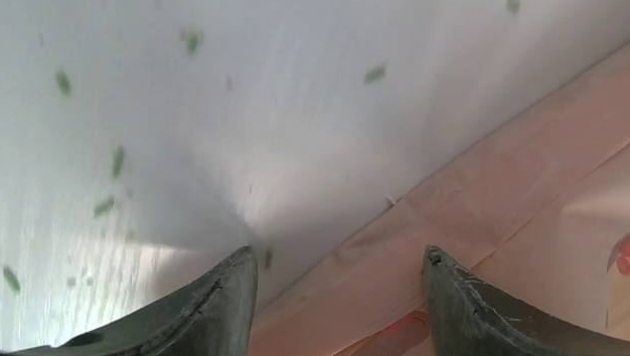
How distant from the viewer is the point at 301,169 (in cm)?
14.1

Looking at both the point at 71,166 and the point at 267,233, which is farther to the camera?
the point at 267,233

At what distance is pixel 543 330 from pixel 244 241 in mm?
99

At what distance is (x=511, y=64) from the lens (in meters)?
0.147

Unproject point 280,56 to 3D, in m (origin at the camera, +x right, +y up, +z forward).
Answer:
(-0.009, 0.033, 0.122)

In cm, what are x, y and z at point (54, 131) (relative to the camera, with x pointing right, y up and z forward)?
(-6.6, 1.2, 11.4)

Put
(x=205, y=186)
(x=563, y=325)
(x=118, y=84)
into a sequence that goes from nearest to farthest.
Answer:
(x=563, y=325) → (x=118, y=84) → (x=205, y=186)

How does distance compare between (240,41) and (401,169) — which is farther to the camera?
(401,169)

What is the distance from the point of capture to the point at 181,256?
0.143 metres

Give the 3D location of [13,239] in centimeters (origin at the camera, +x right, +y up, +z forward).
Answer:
(-8.3, -1.7, 12.4)

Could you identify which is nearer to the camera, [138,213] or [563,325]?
[563,325]

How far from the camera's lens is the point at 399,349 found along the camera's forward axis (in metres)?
0.147

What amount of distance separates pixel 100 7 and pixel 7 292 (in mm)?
87

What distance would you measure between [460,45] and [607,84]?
52 millimetres

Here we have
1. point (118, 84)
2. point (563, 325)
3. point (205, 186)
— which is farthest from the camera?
point (205, 186)

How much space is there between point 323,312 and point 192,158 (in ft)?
0.221

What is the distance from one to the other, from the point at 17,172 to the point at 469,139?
14.0cm

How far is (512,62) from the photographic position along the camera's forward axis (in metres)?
0.146

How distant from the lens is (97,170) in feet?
0.399

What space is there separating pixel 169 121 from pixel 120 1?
1.20 inches

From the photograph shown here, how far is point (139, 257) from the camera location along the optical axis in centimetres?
13.8

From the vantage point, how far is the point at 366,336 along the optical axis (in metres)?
0.148

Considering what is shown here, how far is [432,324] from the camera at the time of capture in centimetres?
12.7
